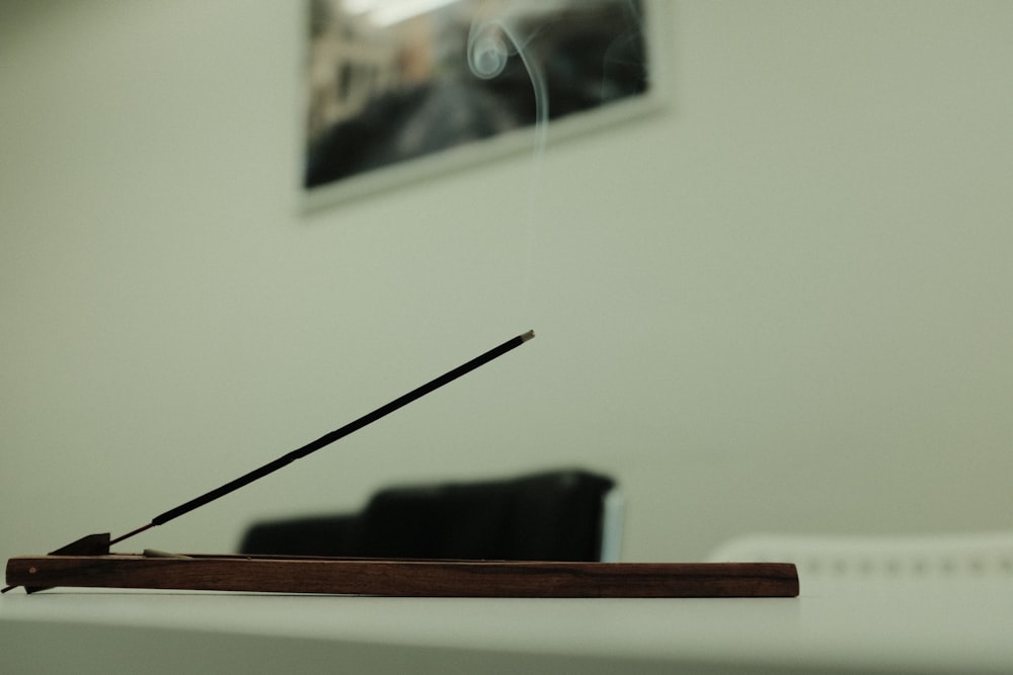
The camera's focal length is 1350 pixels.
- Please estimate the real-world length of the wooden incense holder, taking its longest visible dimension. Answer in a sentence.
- It's 24.2 centimeters long.
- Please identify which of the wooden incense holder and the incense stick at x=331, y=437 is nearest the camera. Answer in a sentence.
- The wooden incense holder is nearer the lens.
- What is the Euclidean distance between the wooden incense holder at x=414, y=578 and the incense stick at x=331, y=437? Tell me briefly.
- Straight line: 9.0 centimeters.
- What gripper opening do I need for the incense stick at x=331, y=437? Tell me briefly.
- About 0.3 centimeters, judging by the image.
